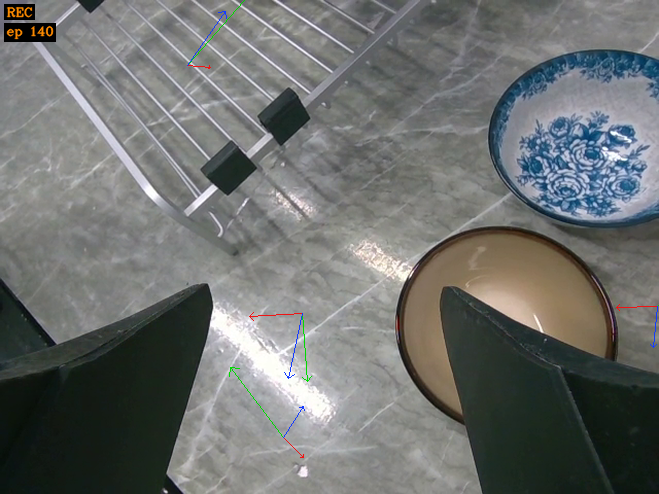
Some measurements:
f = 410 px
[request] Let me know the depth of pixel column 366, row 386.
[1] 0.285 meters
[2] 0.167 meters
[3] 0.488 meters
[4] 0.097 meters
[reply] 1
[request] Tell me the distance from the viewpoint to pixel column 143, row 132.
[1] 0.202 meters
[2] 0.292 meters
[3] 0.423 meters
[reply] 3
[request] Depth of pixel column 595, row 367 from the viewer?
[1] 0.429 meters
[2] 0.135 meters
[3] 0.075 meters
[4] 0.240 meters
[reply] 3
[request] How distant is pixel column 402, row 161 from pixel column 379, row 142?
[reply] 0.027 meters.
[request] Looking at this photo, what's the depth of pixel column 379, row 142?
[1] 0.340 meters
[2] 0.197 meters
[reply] 1
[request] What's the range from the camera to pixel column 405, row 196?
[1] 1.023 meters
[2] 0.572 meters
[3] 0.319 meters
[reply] 3
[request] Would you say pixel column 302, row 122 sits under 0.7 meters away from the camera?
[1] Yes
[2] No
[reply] 1
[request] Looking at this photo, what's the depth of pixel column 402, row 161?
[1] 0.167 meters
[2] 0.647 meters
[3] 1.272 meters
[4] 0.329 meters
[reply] 4
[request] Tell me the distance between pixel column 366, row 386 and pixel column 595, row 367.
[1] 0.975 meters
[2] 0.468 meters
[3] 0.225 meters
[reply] 3
